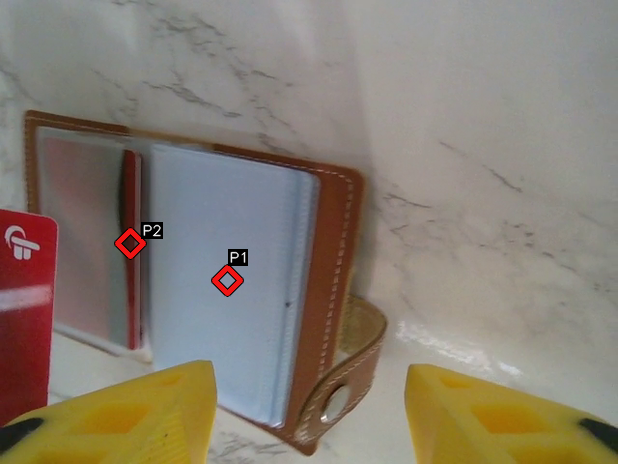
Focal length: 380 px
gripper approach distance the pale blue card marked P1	4 cm
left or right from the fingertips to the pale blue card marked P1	left
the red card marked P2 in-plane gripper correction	7 cm to the left and 1 cm up
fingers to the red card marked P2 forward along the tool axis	7 cm
